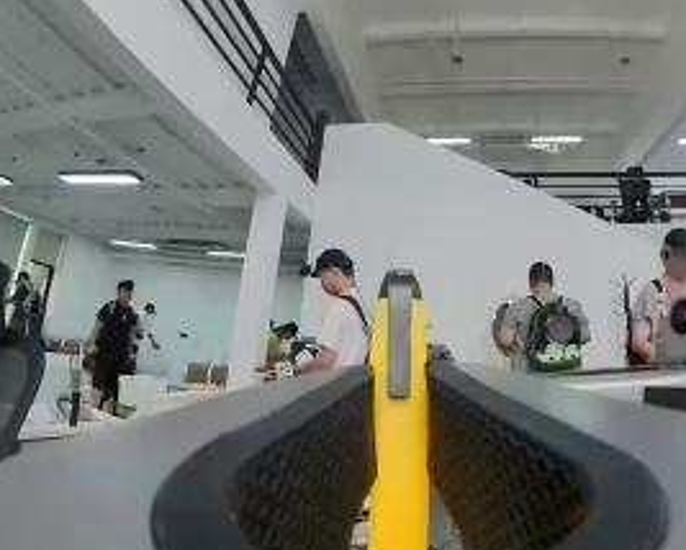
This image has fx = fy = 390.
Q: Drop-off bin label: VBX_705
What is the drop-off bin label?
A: VBX_705
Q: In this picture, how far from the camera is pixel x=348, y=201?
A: Roughly 4.08 meters.
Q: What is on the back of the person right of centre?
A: A backpack
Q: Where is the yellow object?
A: The yellow object is between the two dark gripper fingers.
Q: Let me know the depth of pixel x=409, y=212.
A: 3.91 meters.
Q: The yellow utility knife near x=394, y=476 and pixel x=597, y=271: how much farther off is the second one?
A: Around 3.34 meters, I think.
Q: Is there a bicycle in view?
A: No, none visible.
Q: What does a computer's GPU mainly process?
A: Graphics and parallel computations
